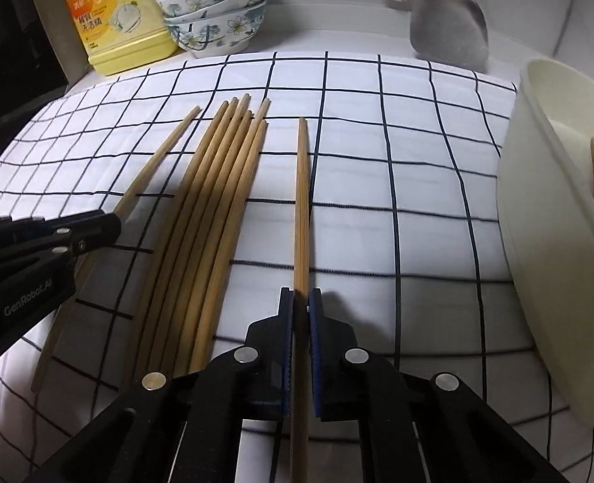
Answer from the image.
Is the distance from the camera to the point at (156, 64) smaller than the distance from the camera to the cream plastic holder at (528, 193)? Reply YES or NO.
NO.
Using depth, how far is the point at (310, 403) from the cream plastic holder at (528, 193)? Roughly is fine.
Just about 13 centimetres.
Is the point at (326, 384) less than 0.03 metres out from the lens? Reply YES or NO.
NO.
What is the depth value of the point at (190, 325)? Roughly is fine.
Roughly 12 centimetres.
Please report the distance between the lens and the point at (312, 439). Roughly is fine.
The depth is 10 centimetres.
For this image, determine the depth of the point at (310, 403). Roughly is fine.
The point at (310, 403) sits about 11 centimetres away.
